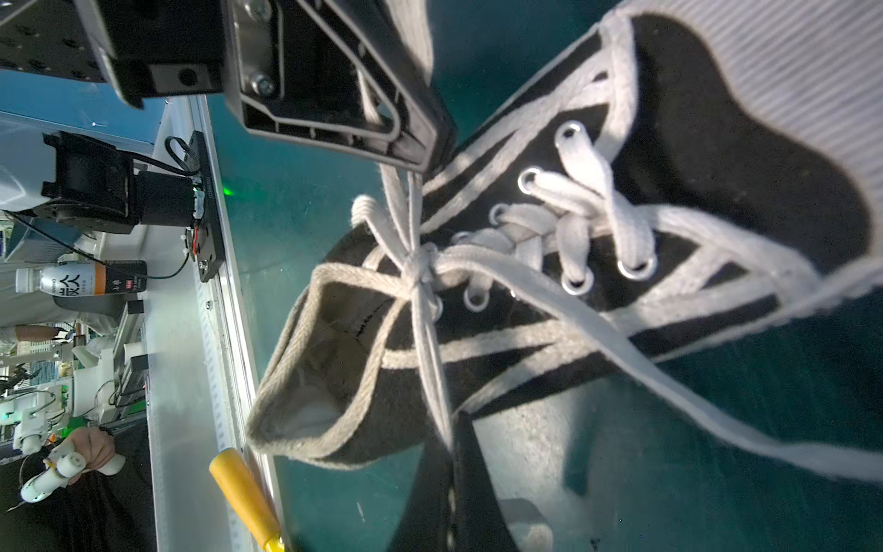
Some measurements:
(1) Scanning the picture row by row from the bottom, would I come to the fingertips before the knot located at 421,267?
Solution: Yes.
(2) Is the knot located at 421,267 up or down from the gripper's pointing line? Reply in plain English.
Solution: For pointing at the knot located at 421,267, the required vertical shift in the gripper frame is up.
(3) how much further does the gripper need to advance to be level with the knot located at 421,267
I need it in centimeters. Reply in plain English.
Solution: The fingertips would draw even with the knot located at 421,267 after a forward move of 1.9cm.
